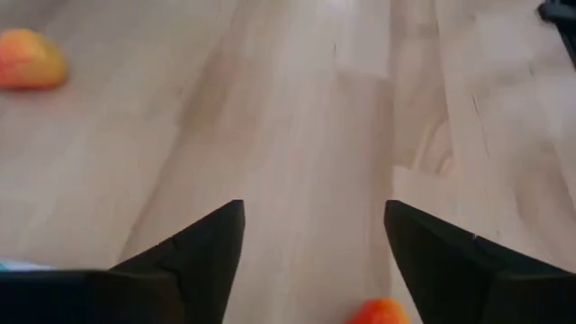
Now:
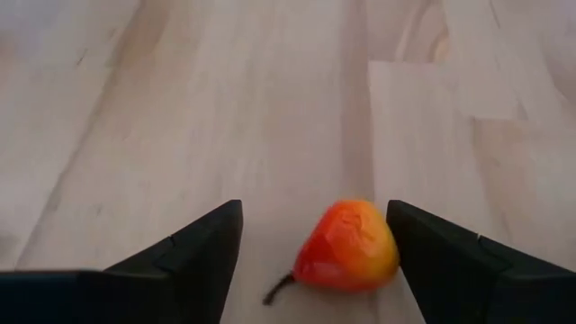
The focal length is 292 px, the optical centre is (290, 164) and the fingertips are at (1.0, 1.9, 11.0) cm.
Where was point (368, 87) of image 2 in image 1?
[392, 187]
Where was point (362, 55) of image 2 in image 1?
[388, 158]
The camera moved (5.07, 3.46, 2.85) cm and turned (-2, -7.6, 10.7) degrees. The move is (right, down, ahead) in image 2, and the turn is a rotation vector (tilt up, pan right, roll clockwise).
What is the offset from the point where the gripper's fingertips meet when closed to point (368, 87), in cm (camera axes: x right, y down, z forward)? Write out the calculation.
Same point in image 1: (392, 187)
Lens distortion: small
Without the rotation = (392, 187) rotated by (2, 7.6, -10.7) degrees = (439, 154)
Parallax in x = 439 - 368 = 71 px
Pixels from centre = 439 - 290 = 149 px
Depth = (focal length · move right - pixels from centre · move ahead) / parallax = (292 · 5.07 - 149 · 2.85) / 71 = (1480.44 - 424.65) / 71 = 1055.79 / 71 = 14.9 cm
Right of the camera = (x - centre x) · depth / focal length = (368 - 290) · 14.9 / 292 = 4.0 cm
Down from the camera = (y - centre y) · depth / focal length = (87 - 164) · 14.9 / 292 = -3.9 cm
From the fingertips = (right, down, depth) - fingertips = (4.0, -3.9, 14.9) - (1.0, 1.9, 11.0) = (3.0, -5.8, 3.9) cm
Between the fingers? no
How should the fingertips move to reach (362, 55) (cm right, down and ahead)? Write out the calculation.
Same point in image 1: (388, 158)
Lens distortion: small
Without the rotation = (388, 158) rotated by (2, 7.6, -10.7) degrees = (429, 124)
Parallax in y = 124 - 55 = 69 px
Pixels from centre = 124 - 164 = -40 px
Depth = (focal length · move down - pixels from centre · move ahead) / parallax = (292 · 3.46 - (-40) · 2.85) / 69 = (1010.32 - (-114)) / 69 = 1124.32 / 69 = 16.3 cm
Right of the camera = (x - centre x) · depth / focal length = (362 - 290) · 16.3 / 292 = 4.0 cm
Down from the camera = (y - centre y) · depth / focal length = (55 - 164) · 16.3 / 292 = -6.1 cm
From the fingertips = (right, down, depth) - fingertips = (4.0, -6.1, 16.3) - (1.0, 1.9, 11.0) = (3.0, -8.0, 5.3) cm
Between the fingers? no
